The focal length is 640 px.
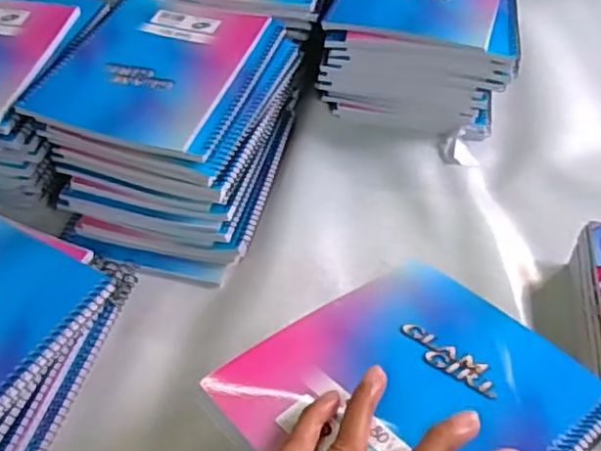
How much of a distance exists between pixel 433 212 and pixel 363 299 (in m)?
0.204

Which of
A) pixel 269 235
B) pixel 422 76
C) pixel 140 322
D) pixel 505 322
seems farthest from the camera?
pixel 422 76

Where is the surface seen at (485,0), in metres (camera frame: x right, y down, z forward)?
(0.173, -0.212, 0.615)

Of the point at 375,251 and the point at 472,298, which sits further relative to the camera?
the point at 375,251

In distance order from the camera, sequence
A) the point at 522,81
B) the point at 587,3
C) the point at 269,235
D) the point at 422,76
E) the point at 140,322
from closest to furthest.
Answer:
the point at 140,322 → the point at 269,235 → the point at 422,76 → the point at 522,81 → the point at 587,3

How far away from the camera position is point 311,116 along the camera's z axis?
0.660 meters

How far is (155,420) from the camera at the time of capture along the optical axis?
43.5 centimetres

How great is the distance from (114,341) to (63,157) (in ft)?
0.549

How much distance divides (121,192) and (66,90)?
0.315 feet

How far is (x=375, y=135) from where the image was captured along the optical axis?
2.184ft

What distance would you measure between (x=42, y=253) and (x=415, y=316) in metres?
0.270

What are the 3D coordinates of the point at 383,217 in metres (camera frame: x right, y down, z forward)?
(0.072, -0.007, 0.579)

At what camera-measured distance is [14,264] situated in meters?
0.445

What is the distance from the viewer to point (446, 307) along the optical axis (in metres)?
0.415

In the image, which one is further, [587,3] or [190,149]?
[587,3]

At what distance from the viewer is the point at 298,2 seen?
605mm

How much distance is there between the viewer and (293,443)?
11.88 inches

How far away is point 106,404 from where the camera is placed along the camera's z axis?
440mm

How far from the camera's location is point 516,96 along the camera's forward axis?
69.7cm

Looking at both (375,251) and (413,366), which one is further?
(375,251)

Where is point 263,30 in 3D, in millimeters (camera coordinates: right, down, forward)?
(-34, -177, 570)

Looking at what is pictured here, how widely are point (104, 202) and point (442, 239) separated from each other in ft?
0.973

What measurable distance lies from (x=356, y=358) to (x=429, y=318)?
6.3cm
